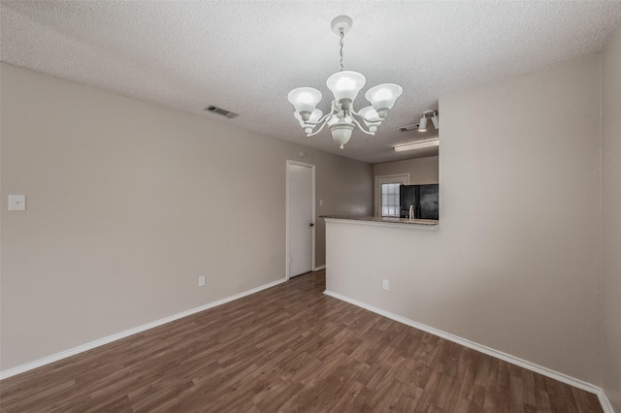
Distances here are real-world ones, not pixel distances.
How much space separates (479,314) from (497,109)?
1.85 meters

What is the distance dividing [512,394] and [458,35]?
8.08ft

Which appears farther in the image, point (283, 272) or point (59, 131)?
point (283, 272)

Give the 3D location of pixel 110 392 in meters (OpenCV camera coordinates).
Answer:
(-1.45, 1.34, 1.62)

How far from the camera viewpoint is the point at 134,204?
2.36 metres

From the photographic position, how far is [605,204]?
1.51m

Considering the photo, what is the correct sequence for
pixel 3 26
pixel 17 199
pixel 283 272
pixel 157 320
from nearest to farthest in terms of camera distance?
pixel 3 26, pixel 17 199, pixel 157 320, pixel 283 272

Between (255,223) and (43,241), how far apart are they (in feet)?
6.90

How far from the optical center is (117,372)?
5.94 ft

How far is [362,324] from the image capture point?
2516 mm

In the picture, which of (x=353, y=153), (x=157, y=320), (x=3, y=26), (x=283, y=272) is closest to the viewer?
(x=3, y=26)

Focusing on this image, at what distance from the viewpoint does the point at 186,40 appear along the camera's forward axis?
4.92 feet

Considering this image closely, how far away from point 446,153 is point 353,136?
1628mm

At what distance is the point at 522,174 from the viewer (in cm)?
186

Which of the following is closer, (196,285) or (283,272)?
(196,285)

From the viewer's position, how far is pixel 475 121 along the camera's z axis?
2.09m

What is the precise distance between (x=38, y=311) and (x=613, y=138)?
4381mm

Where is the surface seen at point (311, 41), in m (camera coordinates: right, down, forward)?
(0.01, -1.10, 1.50)

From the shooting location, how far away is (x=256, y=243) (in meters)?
3.47

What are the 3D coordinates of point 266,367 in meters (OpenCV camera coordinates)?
(-0.36, 1.32, 1.84)

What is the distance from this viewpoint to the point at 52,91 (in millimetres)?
1931

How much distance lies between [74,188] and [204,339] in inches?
72.8

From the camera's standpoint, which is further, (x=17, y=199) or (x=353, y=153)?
(x=353, y=153)
